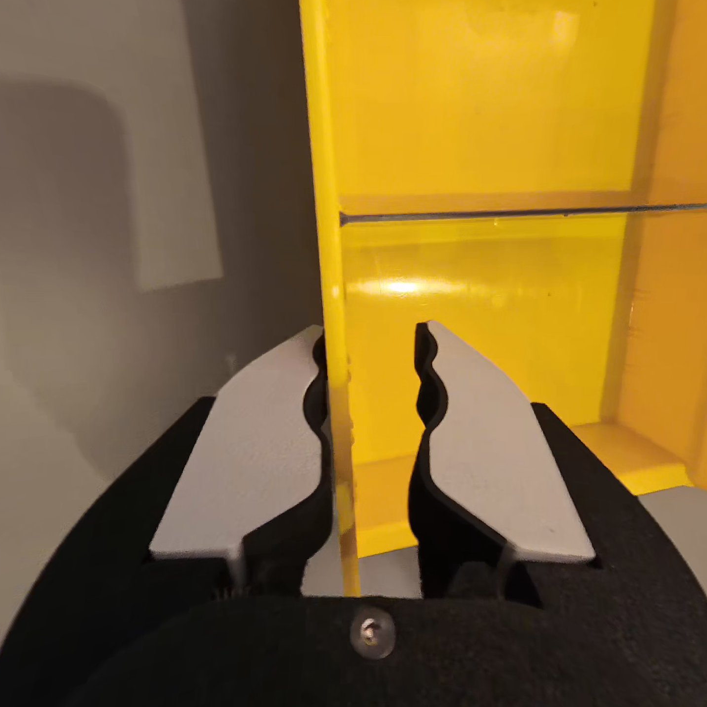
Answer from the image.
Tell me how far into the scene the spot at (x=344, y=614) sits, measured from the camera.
~5.1 centimetres
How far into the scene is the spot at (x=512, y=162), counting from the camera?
~19.5 centimetres
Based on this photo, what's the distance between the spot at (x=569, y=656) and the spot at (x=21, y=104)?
~22.8 centimetres
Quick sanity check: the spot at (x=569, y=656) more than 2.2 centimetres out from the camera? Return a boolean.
true
